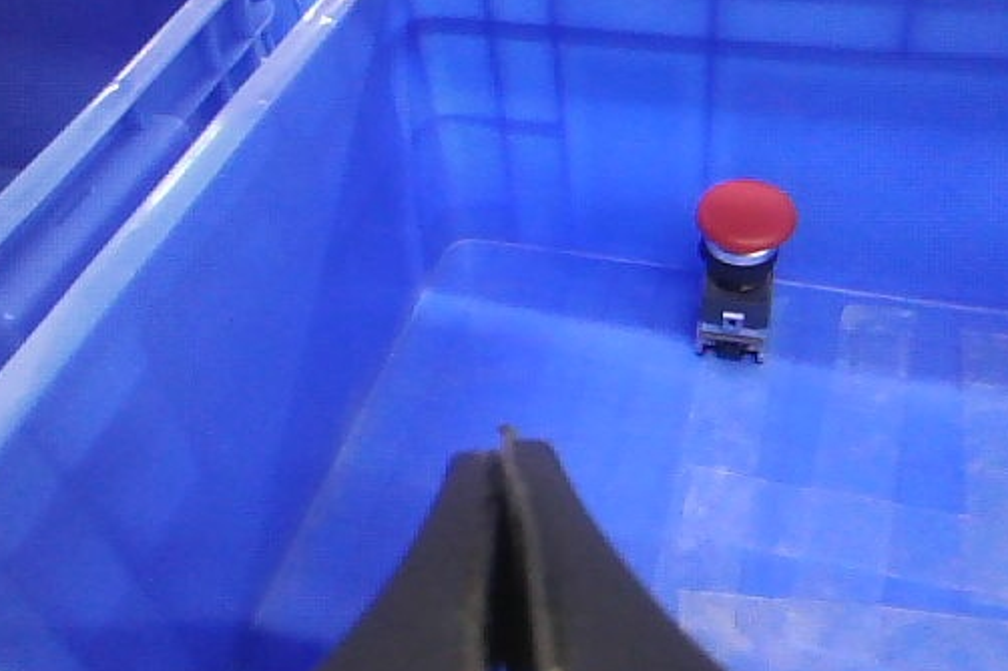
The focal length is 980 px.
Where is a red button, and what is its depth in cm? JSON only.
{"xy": [745, 213], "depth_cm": 36.7}
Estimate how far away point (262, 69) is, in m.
0.330
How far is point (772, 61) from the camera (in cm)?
36.1
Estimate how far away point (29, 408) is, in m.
0.235
